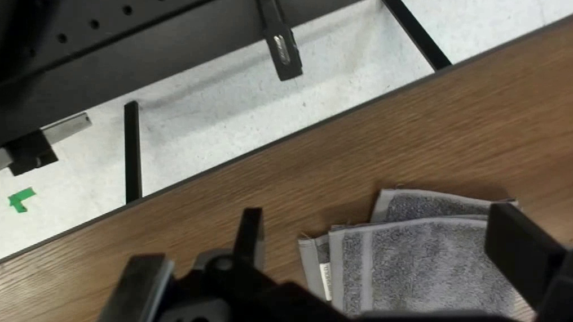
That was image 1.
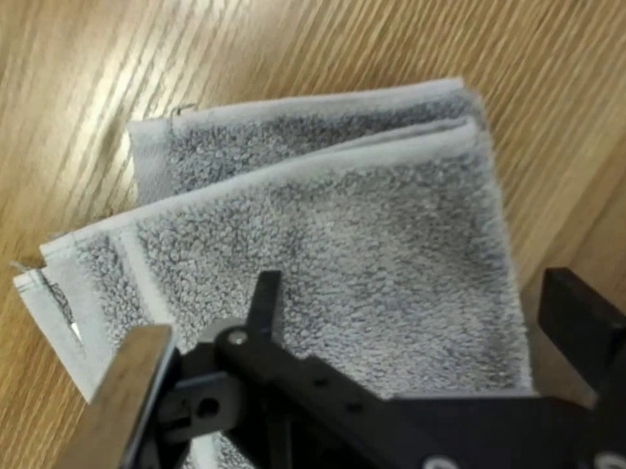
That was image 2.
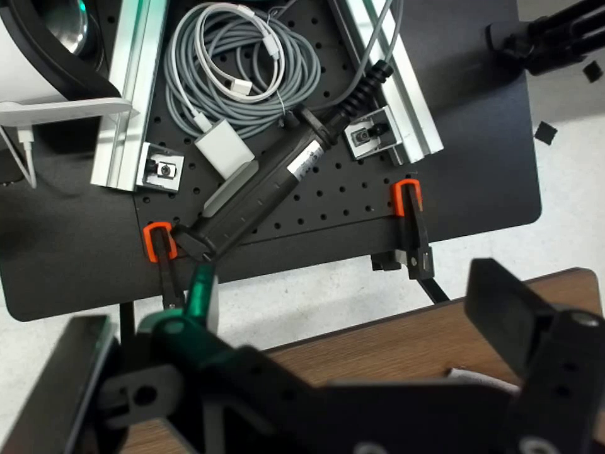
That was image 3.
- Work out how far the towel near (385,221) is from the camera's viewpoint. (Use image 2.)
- Around 18.1 cm.
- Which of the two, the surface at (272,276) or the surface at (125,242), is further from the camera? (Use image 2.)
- The surface at (125,242) sits farther back.
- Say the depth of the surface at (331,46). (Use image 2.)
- Looks like 17.4 cm.
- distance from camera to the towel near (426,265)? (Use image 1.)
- The towel near (426,265) sits about 37.8 cm away.
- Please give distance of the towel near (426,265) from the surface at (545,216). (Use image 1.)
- It's about 12.4 cm.
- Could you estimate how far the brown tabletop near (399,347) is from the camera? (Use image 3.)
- The depth is 55.9 cm.
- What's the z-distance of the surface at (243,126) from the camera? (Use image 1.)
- Depth: 112.8 cm.
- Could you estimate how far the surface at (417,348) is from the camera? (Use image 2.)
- Approximately 19.2 cm.
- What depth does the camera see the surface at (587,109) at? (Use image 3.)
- Close to 148.9 cm.
